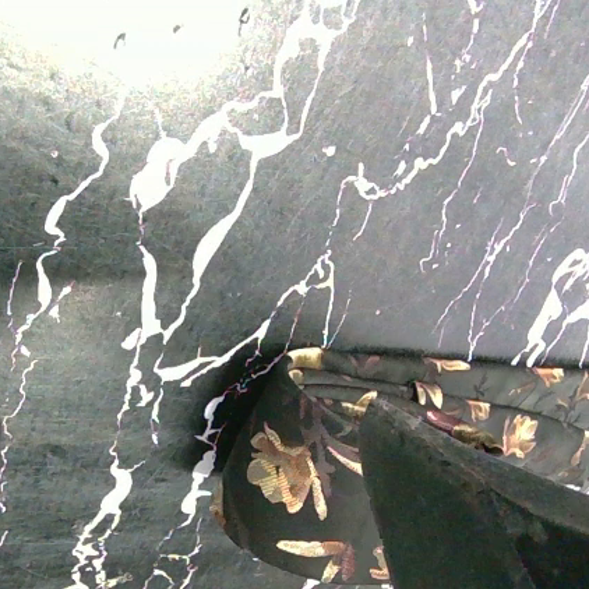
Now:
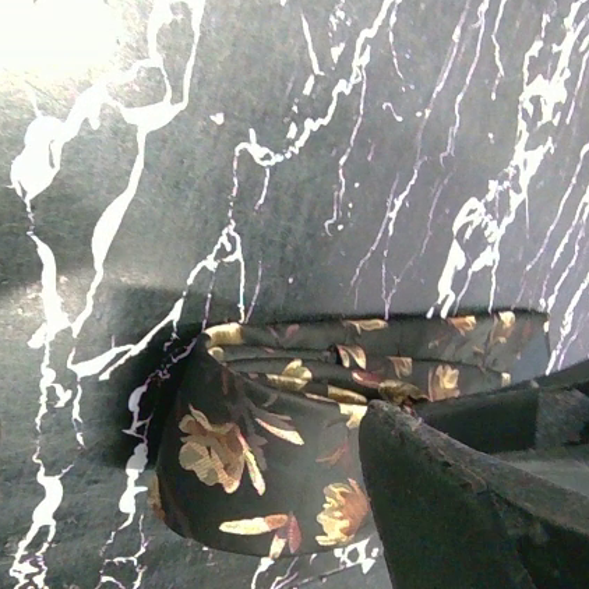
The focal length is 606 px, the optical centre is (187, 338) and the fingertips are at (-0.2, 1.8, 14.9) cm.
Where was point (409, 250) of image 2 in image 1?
[503, 295]
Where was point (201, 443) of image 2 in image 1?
[271, 461]
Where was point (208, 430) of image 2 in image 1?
[279, 450]
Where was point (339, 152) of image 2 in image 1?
[445, 192]
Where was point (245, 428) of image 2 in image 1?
[316, 454]
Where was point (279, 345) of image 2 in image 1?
[358, 374]
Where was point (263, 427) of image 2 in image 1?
[333, 456]
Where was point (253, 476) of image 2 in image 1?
[316, 501]
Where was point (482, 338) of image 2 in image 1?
[568, 392]
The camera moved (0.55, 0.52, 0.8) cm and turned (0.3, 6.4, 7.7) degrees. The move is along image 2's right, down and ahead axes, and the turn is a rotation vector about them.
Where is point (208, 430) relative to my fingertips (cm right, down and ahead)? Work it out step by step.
Match in image 1: (279, 450)
Lens distortion: small
With the camera's turn undone = (279, 450) rotated by (-0.3, -6.4, -7.7) degrees = (225, 443)
Parallax in x = 225 - 208 = 17 px
Pixels from centre = 225 - 187 = 38 px
Depth = (focal length * move right - pixels from centre * move ahead) / parallax = (606 * 0.55 - 38 * 0.8) / 17 = (333.3 - 30.4) / 17 = 302.9 / 17 = 17.8 cm
Right of the camera = (x - centre x) * depth / focal length = (208 - 187) * 17.8 / 606 = 0.6 cm
Down from the camera = (y - centre y) * depth / focal length = (430 - 338) * 17.8 / 606 = 2.7 cm
Offset = (right, down, depth) - fingertips = (0.6, 2.7, 17.8) - (-0.2, 1.8, 14.9) = (0.8, 0.9, 2.9) cm
Between the fingers? no
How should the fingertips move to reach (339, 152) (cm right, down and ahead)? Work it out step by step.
Match in image 1: (445, 192)
Lens distortion: small
With the camera's turn undone = (445, 192) rotated by (-0.3, -6.4, -7.7) degrees = (348, 173)
Parallax in y = 173 - 152 = 21 px
Pixels from centre = 173 - 338 = -165 px
Depth = (focal length * move down - pixels from centre * move ahead) / parallax = (606 * 0.52 - (-165) * 0.8) / 21 = (315.12 - (-132)) / 21 = 447.12 / 21 = 21.3 cm
Right of the camera = (x - centre x) * depth / focal length = (339 - 187) * 21.3 / 606 = 5.3 cm
Down from the camera = (y - centre y) * depth / focal length = (152 - 338) * 21.3 / 606 = -6.5 cm
Offset = (right, down, depth) - fingertips = (5.3, -6.5, 21.3) - (-0.2, 1.8, 14.9) = (5.5, -8.3, 6.4) cm
Between the fingers? no
